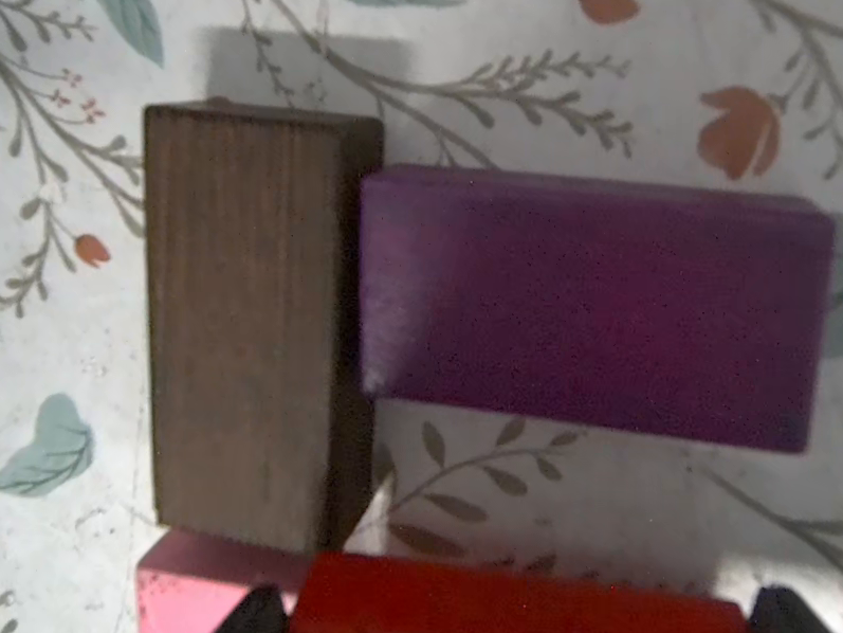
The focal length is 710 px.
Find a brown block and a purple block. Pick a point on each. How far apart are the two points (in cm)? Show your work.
Brown block: pixel (260, 411), depth ≈ 10.1 cm
Purple block: pixel (578, 301), depth ≈ 9.0 cm
Difference in the image plane ≈ 4.7 cm
Depth difference = 10.1 − 9.0 = 1.1 cm
Total distance = √(difference in the image plane² + depth difference²) = √(4.7² + 1.1²) = 4.8 cm
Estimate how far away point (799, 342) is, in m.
0.086
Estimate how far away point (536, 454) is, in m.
0.110
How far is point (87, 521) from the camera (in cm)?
12.8
